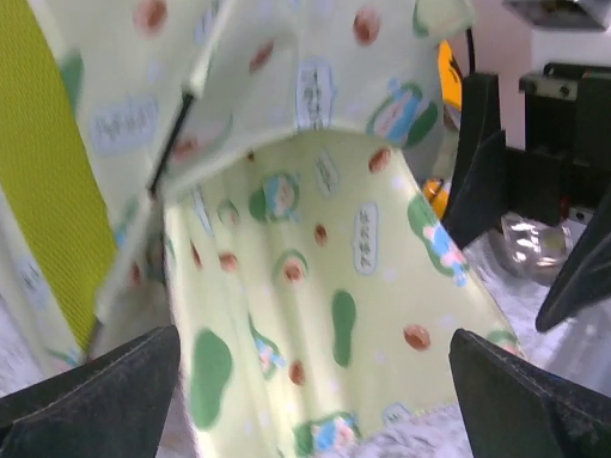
Q1. With the pet tent as reference, answer right or left: where is the green corner pocket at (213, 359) in the image?
A1. Left.

Q2. Compared to the pet tent, which way vertically is the green corner pocket in the image, down or up?
A2. Down.

Q3. Would the gripper's fingertips pass the pet tent on a forward move of 8 centimetres?
A3. No.

